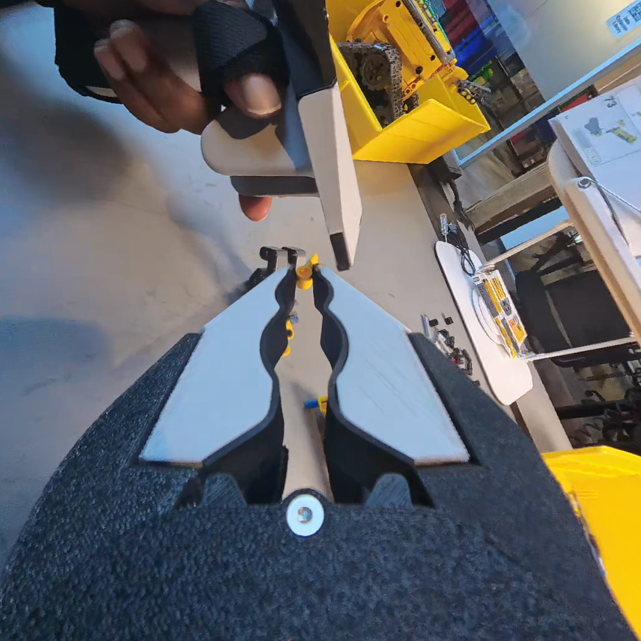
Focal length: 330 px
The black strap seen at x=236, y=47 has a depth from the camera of 108 millimetres.
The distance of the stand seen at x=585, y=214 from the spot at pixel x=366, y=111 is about 258 millimetres.
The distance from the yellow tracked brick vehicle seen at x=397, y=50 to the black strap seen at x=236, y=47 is 347 millimetres.
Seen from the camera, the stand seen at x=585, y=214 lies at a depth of 358 millimetres.
